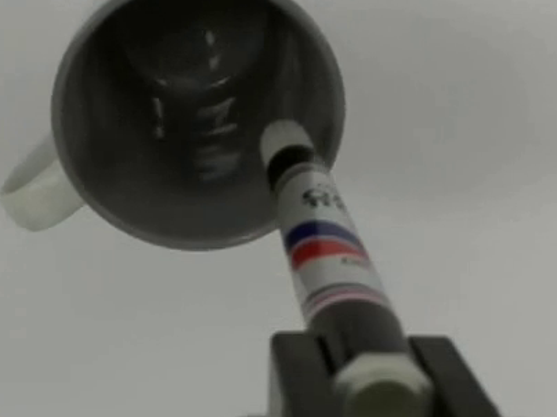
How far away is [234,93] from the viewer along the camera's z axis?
38.7 cm

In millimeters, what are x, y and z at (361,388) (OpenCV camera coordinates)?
(12, 27, 152)

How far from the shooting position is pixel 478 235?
0.466 m

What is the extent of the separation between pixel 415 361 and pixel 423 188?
298 mm

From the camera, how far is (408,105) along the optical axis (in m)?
0.437

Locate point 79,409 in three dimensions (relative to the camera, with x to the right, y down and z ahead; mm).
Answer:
(-98, 99, 485)

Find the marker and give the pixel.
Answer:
(329, 249)

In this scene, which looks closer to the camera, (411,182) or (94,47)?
(94,47)

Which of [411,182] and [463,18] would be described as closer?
[463,18]

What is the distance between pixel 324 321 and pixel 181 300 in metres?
0.304

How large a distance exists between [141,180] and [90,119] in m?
0.026

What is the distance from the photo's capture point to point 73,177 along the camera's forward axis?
0.971 ft

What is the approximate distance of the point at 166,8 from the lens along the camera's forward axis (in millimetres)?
382

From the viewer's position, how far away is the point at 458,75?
1.422 feet

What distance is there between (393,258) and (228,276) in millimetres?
75

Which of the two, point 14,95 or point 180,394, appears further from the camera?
point 180,394

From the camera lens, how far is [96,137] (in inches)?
12.73

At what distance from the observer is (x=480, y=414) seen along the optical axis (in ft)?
0.464
